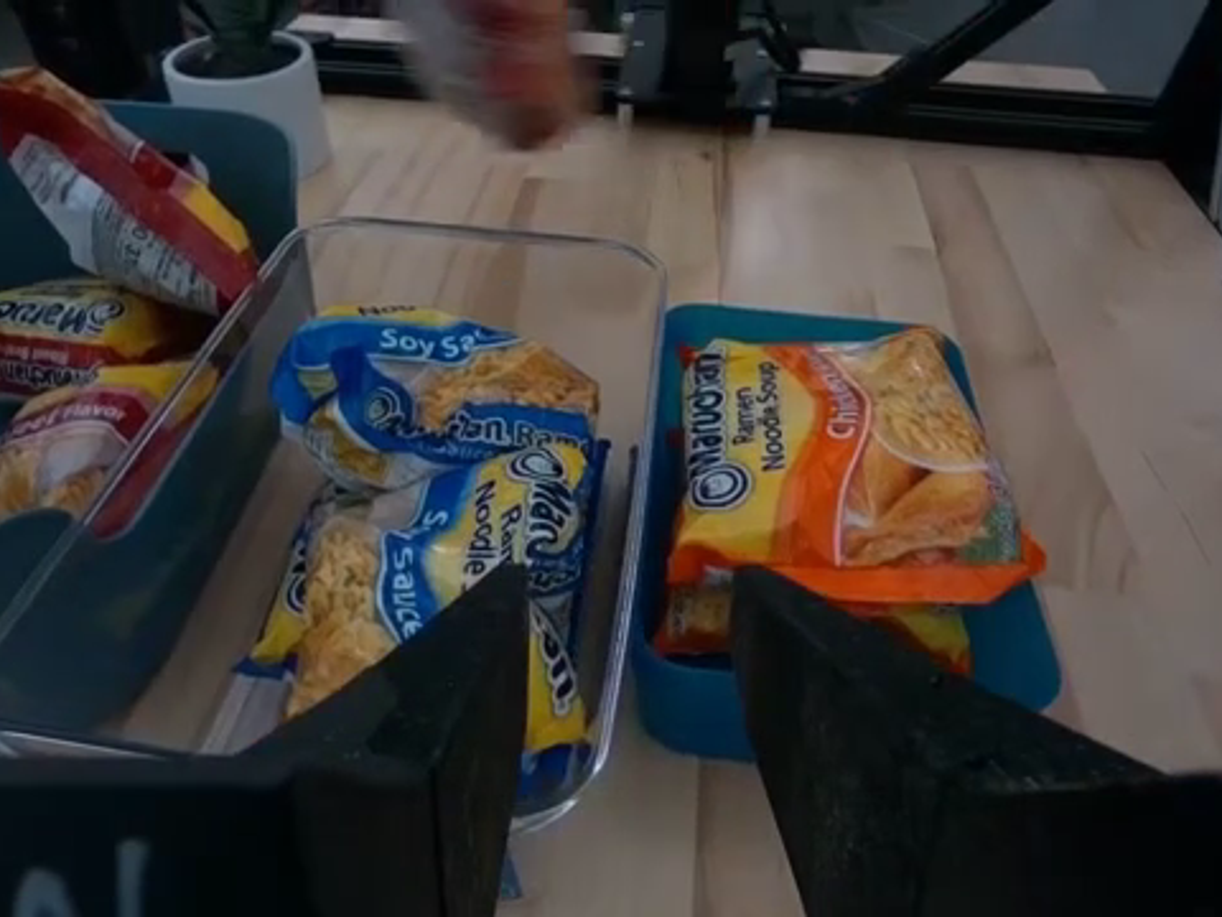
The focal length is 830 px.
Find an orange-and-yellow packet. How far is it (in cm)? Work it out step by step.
Pixel: (849, 487)
Endpoints: (686, 466), (996, 466)
Span in pixels = 996 − 686 = 310 px
True span ≈ 10.4 cm
Depth = focal length × true span ÷ span in pixels = 830 × 10.4 ÷ 310 = 27.8 cm
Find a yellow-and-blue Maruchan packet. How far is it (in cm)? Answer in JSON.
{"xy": [400, 551], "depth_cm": 24.6}
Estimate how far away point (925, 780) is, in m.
0.060
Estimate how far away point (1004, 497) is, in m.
0.268
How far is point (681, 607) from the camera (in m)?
0.291
